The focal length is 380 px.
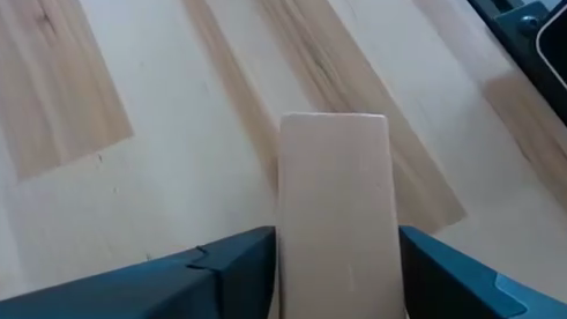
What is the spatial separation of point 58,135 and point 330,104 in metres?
0.092

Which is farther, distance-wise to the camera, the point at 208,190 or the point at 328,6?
the point at 328,6

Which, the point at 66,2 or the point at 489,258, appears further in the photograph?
the point at 66,2

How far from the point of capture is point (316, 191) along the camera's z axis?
96mm

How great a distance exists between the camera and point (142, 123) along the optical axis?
0.423 feet

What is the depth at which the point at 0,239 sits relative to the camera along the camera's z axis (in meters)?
0.114

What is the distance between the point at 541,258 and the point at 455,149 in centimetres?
4.3

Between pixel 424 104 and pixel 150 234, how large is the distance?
0.335 feet

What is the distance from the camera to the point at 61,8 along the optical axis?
147 millimetres

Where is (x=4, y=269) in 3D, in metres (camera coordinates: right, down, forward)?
(-0.081, 0.032, 0.110)

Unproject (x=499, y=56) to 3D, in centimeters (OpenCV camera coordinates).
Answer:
(8.3, -4.0, 14.1)

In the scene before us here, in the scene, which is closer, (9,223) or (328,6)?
(9,223)

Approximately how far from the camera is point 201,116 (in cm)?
13.0

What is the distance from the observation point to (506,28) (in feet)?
0.469

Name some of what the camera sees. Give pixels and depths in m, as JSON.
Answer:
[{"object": "pale tan wood block", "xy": [337, 200], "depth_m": 0.095}]

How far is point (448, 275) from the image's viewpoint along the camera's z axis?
2.82 inches

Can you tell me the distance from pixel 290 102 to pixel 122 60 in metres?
0.062

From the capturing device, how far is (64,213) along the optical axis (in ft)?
0.383
